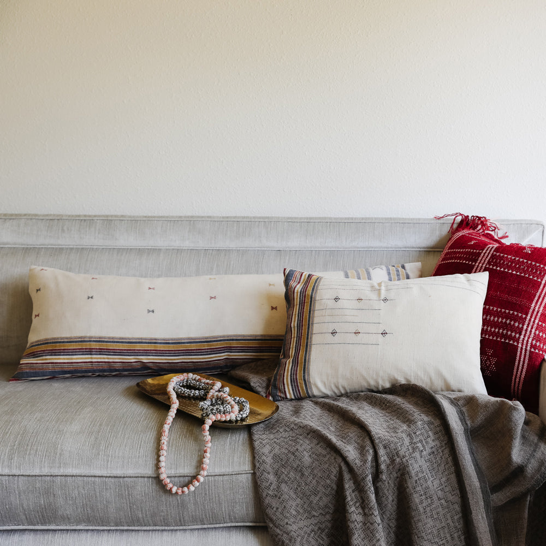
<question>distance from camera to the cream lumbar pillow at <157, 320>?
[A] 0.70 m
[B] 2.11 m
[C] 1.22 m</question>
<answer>[B] 2.11 m</answer>
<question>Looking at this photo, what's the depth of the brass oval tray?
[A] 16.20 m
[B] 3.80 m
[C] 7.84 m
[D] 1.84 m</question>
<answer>[D] 1.84 m</answer>
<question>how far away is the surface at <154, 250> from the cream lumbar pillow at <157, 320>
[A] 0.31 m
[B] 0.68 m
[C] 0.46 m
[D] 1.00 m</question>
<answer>[A] 0.31 m</answer>
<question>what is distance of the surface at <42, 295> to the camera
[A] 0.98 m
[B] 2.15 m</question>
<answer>[B] 2.15 m</answer>
